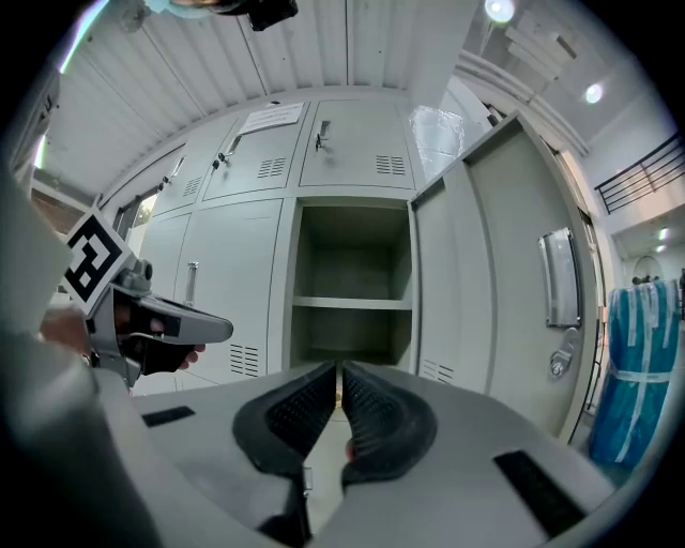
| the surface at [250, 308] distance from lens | 28.6 centimeters |
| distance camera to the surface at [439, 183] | 23.0 centimeters |
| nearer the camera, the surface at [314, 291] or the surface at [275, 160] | the surface at [275, 160] |
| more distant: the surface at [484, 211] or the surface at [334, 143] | the surface at [334, 143] |
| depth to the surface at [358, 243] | 64.9 centimeters |
